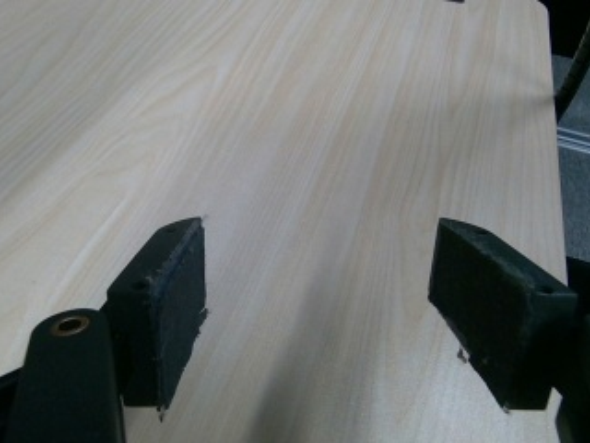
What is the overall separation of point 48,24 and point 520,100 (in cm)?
36.9

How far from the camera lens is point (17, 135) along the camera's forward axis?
0.786 feet

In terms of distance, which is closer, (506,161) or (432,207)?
(432,207)

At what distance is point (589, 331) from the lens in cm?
6.6

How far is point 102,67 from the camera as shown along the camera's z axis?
286 mm

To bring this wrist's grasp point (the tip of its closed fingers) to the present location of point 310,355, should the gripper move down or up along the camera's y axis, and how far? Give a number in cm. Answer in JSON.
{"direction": "down", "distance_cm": 5.0}

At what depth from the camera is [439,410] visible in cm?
16.1

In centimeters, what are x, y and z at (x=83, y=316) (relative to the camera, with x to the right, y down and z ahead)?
(-3.7, 1.7, 6.8)

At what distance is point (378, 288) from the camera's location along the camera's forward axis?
19.2cm

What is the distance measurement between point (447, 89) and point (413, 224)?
0.129 meters

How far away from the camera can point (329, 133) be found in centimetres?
25.5

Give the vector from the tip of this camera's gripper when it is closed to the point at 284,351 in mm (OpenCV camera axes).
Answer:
(-11, 48, 58)

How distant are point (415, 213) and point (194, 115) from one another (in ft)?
0.497

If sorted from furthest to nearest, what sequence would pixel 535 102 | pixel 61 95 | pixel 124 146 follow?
pixel 535 102, pixel 61 95, pixel 124 146

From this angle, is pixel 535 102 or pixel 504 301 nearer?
pixel 504 301

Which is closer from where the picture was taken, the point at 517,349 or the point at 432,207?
the point at 517,349

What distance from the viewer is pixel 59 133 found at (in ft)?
0.798

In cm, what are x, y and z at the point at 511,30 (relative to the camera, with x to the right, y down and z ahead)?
(18.5, -16.3, 34.4)

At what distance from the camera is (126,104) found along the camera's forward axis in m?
0.263

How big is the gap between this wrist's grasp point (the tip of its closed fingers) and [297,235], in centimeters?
9.4

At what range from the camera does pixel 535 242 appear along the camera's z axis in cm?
21.3

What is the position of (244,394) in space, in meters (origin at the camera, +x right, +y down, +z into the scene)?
(-0.021, 0.070, 0.161)

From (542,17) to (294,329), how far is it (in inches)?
14.47

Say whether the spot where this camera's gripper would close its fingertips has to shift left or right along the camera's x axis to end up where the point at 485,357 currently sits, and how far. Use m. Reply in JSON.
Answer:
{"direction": "right", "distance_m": 0.033}

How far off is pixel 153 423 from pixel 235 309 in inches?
2.18

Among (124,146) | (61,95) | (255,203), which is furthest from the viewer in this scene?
(61,95)

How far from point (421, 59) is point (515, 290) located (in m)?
0.279
